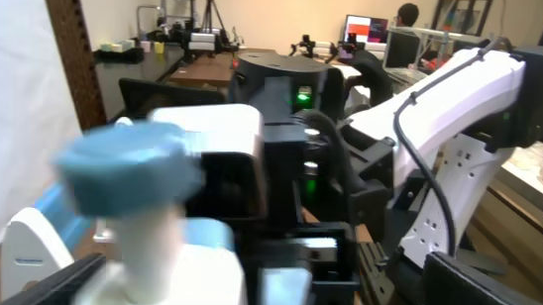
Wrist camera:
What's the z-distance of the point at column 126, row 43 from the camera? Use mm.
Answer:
Somewhere near 2499 millimeters.
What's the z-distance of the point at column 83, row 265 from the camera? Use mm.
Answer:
Somewhere near 87 millimeters.
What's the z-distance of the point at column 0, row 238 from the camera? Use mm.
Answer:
Somewhere near 644 millimeters.
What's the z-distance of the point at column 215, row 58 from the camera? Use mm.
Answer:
Somewhere near 2783 millimeters.
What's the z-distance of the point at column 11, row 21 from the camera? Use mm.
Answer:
Somewhere near 684 millimeters.
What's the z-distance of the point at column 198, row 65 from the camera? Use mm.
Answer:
Somewhere near 2455 millimeters.
